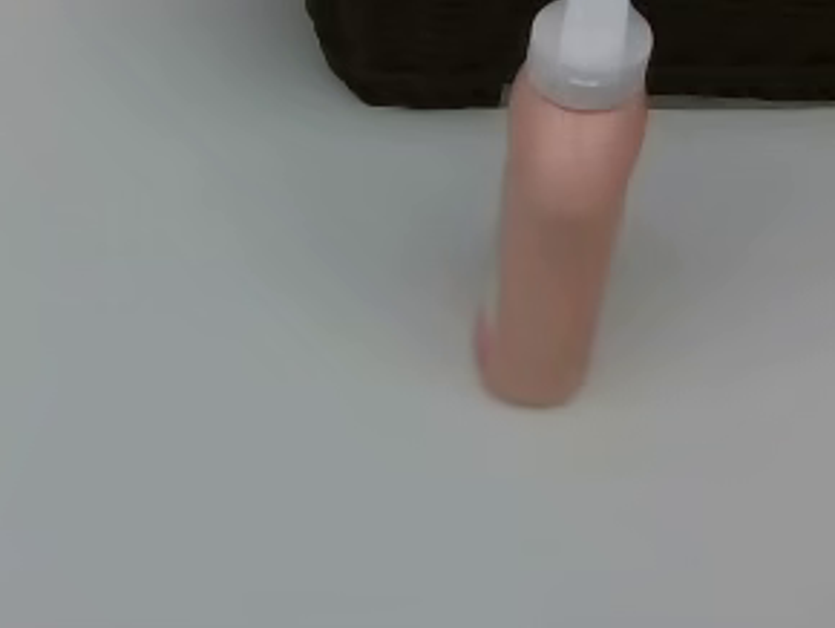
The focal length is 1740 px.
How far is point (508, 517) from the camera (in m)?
0.44
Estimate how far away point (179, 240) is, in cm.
50.8
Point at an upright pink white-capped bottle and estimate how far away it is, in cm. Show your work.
Position in the image: (560, 211)
Edges: (502, 178), (625, 194)
Apparent size = √((625 − 502)² + (194 − 178)²) = 124 px
Real size ≈ 2.9 cm
Distance = focal length × real size / apparent size = 1740 × 2.9 / 124 = 40.7 cm
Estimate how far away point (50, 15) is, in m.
0.57
